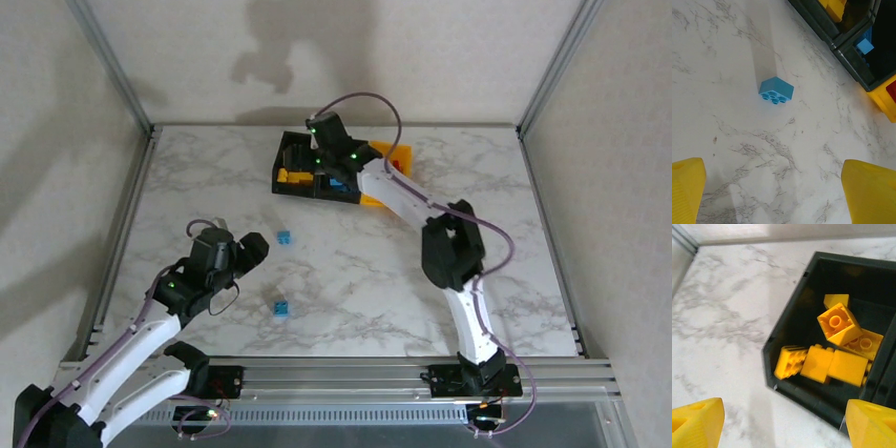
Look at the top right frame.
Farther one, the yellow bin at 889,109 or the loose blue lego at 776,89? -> the yellow bin
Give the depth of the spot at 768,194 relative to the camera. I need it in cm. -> 23.8 cm
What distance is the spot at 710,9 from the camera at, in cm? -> 20.8 cm
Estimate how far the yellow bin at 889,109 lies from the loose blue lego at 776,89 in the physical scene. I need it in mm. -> 296 mm
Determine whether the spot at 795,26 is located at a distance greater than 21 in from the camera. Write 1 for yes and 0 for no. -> 0
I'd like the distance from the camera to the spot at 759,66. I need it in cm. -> 24.5 cm
